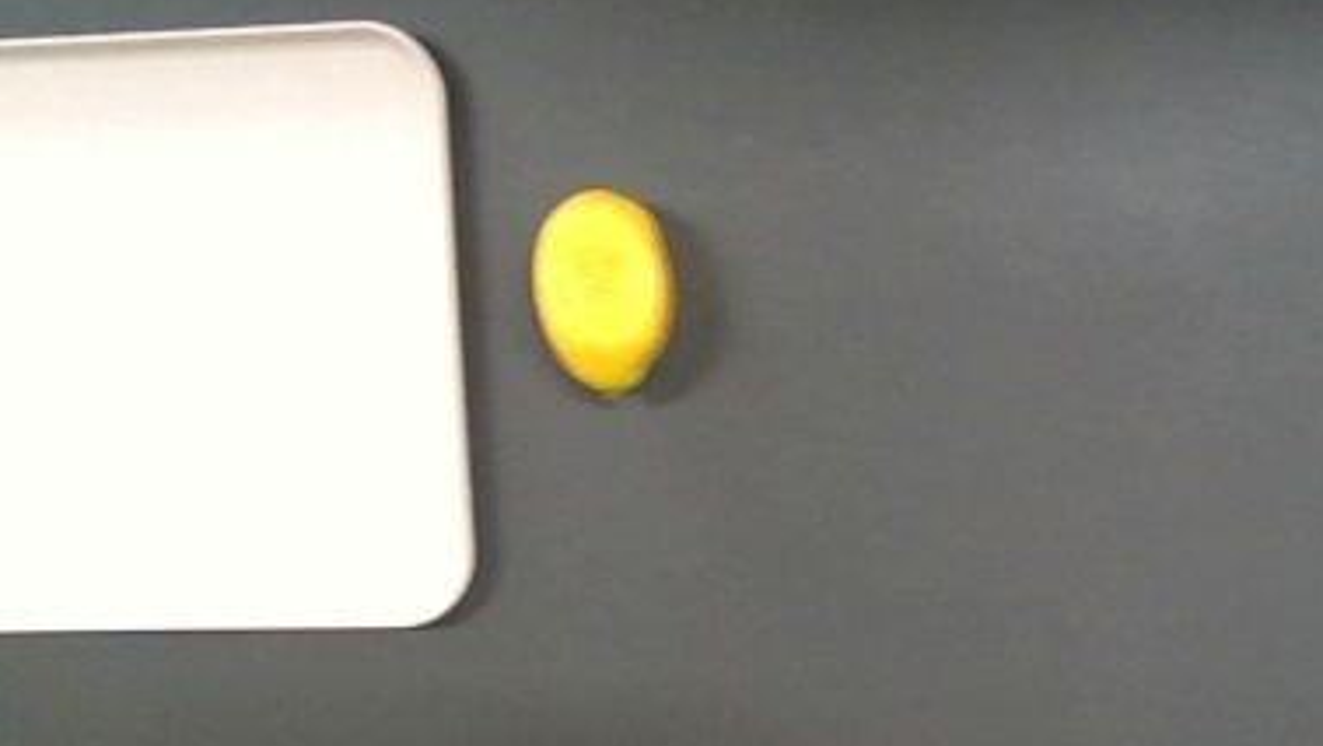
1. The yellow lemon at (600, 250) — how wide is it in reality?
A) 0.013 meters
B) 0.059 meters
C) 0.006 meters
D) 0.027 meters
B
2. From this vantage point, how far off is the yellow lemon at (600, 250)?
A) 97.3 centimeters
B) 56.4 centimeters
B
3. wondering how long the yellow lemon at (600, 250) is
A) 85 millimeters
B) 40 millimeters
A
